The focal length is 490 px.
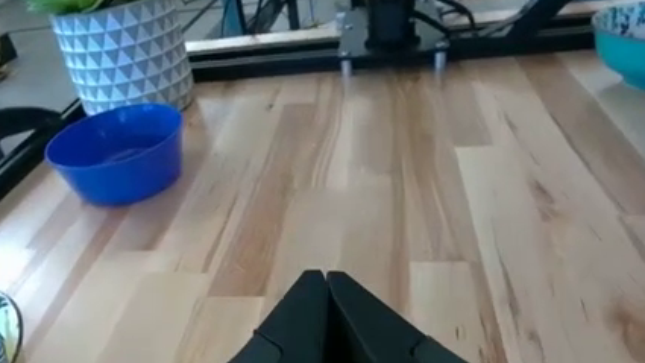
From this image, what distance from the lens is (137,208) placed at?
1.316 feet

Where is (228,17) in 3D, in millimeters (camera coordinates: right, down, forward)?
(-327, -562, 1709)

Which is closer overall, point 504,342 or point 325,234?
point 504,342

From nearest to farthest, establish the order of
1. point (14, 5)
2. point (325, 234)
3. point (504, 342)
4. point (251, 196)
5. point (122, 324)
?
point (504, 342), point (122, 324), point (325, 234), point (251, 196), point (14, 5)

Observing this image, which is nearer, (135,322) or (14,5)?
(135,322)

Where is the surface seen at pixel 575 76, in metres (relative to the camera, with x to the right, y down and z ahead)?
(0.256, -0.105, 0.523)

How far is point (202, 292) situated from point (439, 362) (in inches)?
10.48

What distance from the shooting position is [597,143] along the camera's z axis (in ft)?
1.343

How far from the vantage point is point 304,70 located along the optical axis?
0.625 m

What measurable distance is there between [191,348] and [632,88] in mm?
458

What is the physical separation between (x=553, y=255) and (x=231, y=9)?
160.6 cm

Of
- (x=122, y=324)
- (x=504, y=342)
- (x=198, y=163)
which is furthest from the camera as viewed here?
(x=198, y=163)

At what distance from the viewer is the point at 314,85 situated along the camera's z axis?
587mm

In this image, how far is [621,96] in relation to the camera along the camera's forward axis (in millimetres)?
472

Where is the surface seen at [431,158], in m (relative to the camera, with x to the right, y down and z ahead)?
(0.090, -0.018, 0.421)

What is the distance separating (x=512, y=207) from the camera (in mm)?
353

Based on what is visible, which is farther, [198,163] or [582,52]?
[582,52]

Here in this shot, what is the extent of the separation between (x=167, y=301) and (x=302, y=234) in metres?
0.104

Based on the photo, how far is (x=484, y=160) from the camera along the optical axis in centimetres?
40.9

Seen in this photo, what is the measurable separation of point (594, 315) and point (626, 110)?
258mm

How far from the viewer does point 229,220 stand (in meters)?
0.374

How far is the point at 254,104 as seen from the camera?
55.9 cm

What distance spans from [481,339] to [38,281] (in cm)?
29.8
